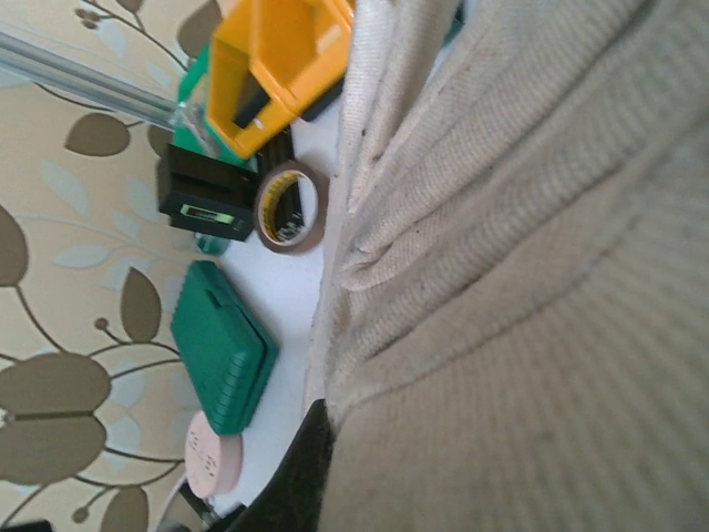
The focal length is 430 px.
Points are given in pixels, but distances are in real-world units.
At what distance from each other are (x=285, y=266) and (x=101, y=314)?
28.5cm

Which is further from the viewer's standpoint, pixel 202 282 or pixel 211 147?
pixel 211 147

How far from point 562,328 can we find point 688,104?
0.04m

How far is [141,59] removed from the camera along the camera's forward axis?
61.6 centimetres

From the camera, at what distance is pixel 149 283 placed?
63.6cm

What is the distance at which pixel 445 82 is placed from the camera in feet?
0.32

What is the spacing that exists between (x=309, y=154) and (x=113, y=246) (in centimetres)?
33.2

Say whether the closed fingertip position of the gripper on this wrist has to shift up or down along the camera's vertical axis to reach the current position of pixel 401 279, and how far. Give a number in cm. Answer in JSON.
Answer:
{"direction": "up", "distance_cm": 3.0}

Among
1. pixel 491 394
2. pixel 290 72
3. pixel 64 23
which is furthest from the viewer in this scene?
pixel 64 23

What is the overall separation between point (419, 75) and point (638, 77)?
0.143 ft

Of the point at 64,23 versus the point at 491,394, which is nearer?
the point at 491,394

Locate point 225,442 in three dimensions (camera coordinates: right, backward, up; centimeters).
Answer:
(-14.4, -49.1, -20.4)

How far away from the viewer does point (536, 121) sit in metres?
0.08

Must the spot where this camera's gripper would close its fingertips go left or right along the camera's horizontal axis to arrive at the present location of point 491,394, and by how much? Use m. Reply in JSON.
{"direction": "right", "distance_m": 0.021}

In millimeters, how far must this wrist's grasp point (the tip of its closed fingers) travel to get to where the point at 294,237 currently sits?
392

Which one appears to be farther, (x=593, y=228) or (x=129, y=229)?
(x=129, y=229)

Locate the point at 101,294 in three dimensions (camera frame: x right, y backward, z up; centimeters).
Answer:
(-34.5, -58.9, -4.1)

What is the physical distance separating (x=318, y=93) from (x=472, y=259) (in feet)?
1.39

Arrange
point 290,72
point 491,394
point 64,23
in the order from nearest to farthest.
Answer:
point 491,394 → point 290,72 → point 64,23

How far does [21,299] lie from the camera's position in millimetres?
527

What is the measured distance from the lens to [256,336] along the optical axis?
0.47 m

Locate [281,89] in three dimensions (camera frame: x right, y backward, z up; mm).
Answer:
(-76, -469, 191)

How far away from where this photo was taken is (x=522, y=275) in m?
0.07

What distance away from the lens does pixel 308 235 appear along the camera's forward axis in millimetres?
441

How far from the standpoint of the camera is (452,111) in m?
0.10

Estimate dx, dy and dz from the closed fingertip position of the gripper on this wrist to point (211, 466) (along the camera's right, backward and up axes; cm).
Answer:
(-16.1, -39.2, -19.7)

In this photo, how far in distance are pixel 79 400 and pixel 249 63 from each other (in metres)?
0.50
